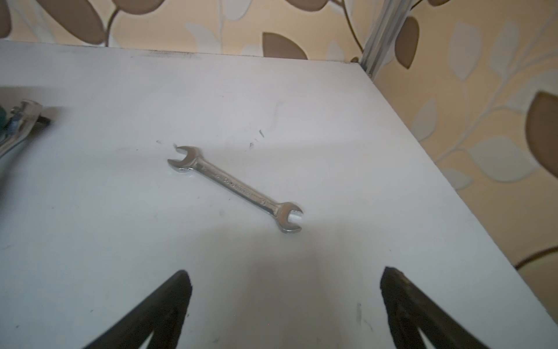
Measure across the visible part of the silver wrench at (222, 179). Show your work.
Real size ~ 12.1 cm
Edges: (184, 157), (291, 218)
Size in the image = sqrt((291 - 184)**2 + (218 - 157)**2) = 123 px
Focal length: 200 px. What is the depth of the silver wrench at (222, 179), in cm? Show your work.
Depth = focal length * real size / size in the image = 200 * 12.1 / 123 = 19.7 cm
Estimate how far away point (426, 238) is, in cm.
19.5
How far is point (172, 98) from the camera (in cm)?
26.4
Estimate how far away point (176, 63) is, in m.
0.330
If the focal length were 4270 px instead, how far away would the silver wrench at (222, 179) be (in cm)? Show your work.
Depth = focal length * real size / size in the image = 4270 * 12.1 / 123 = 420.1 cm
